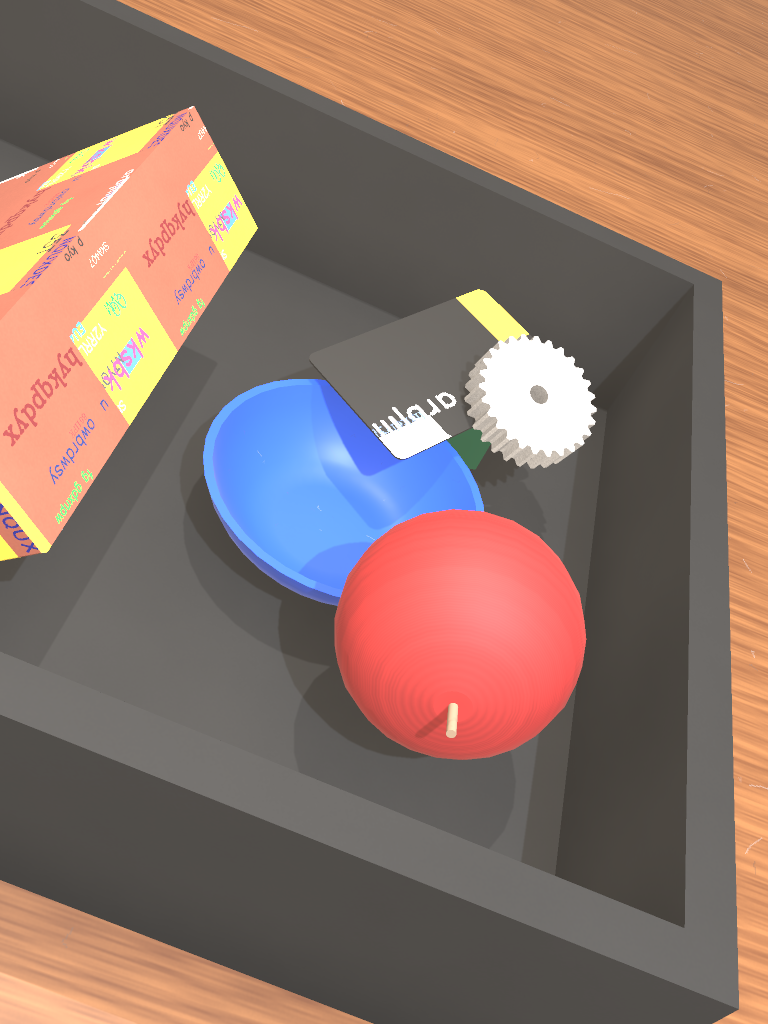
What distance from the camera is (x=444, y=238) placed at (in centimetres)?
43.5

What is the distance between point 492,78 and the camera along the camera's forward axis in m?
0.679

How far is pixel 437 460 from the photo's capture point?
37.5 cm

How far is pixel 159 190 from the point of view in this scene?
12.41 inches

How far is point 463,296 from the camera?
1.338 ft

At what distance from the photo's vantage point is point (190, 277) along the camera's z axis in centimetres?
32.3

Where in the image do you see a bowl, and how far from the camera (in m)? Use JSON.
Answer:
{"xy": [318, 484], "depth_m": 0.374}

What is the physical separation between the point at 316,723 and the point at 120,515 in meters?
0.093

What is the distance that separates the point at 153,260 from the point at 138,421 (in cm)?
7.8

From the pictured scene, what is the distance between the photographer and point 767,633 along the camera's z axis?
1.367 ft

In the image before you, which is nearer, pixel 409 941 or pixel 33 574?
pixel 409 941

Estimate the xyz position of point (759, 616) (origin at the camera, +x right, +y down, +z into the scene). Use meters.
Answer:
(0.150, 0.042, 0.422)

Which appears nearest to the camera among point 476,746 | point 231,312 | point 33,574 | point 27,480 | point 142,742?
point 142,742

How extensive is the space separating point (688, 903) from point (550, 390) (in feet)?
0.621

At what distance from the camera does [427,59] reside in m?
0.663

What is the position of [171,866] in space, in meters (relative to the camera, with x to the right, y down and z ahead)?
(-0.047, 0.078, 0.233)

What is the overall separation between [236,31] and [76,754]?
19.83 inches

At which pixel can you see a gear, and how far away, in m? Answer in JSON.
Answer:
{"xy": [530, 401], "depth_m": 0.365}

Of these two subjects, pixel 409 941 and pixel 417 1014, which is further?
pixel 417 1014
